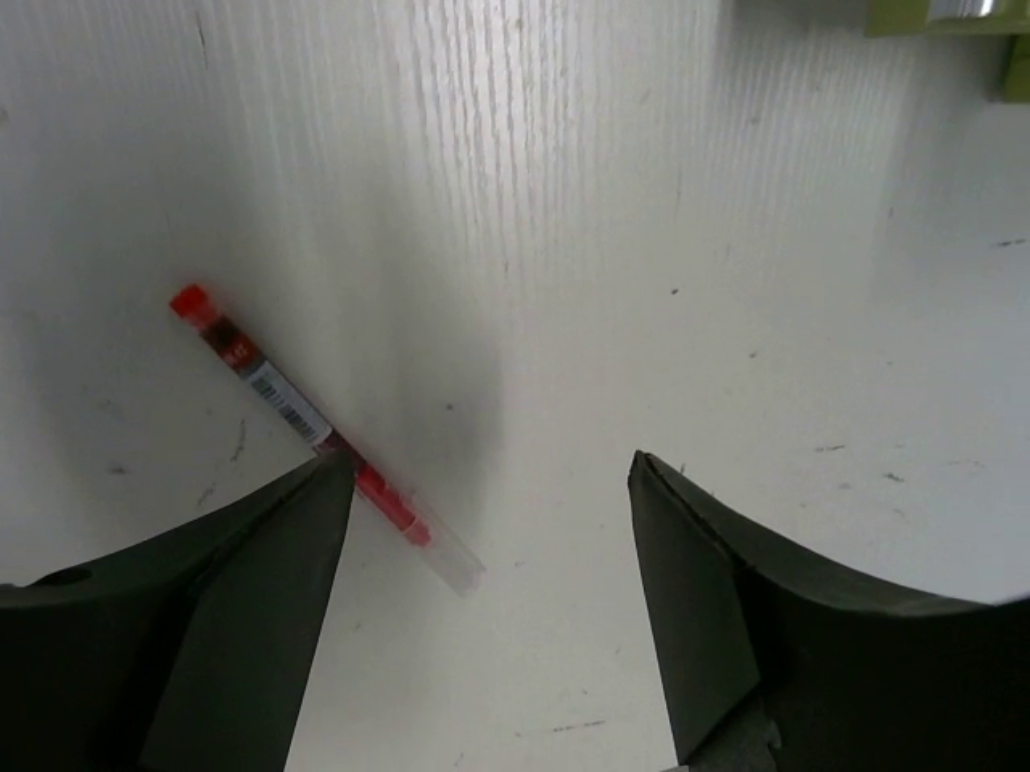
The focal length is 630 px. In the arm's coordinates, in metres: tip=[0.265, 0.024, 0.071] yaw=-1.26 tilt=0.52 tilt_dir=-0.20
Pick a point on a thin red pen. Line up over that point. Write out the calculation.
Thin red pen: at (441, 550)
Where the gripper would land: (444, 367)
Gap right in the image ≈ -0.005 m
Gap up in the image ≈ -0.074 m
Image right, in the arm's axes = (cos(yaw), sin(yaw)) = (cos(-1.26), sin(-1.26)) = (0.306, -0.952)
Image up, in the arm's axes = (-sin(yaw), cos(yaw)) = (0.952, 0.306)
Move = gap right × image right + gap up × image up = -0.005 × (0.306, -0.952) + (-0.074) × (0.952, 0.306) = (-0.072, -0.018) m
Goal = tip + move = (0.265, 0.024) + (-0.072, -0.018) = (0.193, 0.006) m
Distance to move = √((-0.072)² + (-0.018)²) = 0.074 m
Lined up before moving (within 0.02 m)? 0.074 ≥ 0.02, so no
